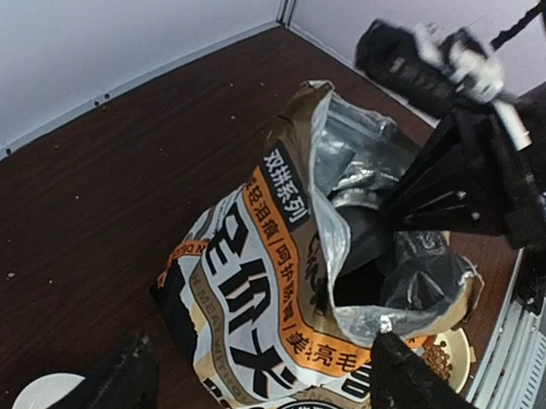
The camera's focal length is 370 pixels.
[INFO] claw tip to the bag at (264, 364) distance: 10.9 cm
